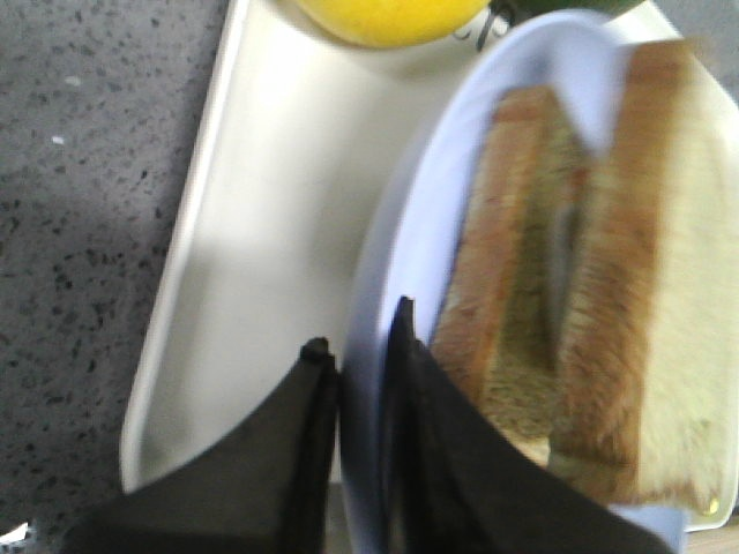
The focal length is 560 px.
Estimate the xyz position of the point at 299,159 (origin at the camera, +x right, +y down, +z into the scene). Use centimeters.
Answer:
(-2.1, -2.7, 16.9)

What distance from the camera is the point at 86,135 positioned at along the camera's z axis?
0.133 m

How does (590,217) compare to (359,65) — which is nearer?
(590,217)

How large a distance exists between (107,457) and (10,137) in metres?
0.075

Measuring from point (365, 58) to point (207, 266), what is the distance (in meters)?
0.088

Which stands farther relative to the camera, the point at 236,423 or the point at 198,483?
the point at 236,423

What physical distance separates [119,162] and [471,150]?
0.094 metres

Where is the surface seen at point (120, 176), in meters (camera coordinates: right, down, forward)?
(-0.060, -0.018, 0.138)

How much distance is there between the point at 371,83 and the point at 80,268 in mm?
107

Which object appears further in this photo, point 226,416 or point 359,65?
point 359,65

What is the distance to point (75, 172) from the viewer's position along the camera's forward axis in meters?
0.132

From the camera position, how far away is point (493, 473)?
2.85 inches

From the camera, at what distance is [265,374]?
0.517 feet

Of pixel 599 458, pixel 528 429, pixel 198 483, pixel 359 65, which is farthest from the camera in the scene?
pixel 359 65

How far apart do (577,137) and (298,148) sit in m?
0.080

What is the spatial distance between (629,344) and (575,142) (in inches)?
2.37

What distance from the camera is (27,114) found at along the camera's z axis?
12.6cm

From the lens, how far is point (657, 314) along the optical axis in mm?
129

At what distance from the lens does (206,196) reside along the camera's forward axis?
0.148 m

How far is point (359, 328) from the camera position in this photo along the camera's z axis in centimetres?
11.9

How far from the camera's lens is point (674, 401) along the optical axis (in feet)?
0.444

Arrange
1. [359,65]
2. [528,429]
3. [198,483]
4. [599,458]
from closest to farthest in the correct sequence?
[198,483] → [599,458] → [528,429] → [359,65]

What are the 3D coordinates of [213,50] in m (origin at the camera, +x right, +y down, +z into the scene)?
(-0.043, -0.055, 0.155)
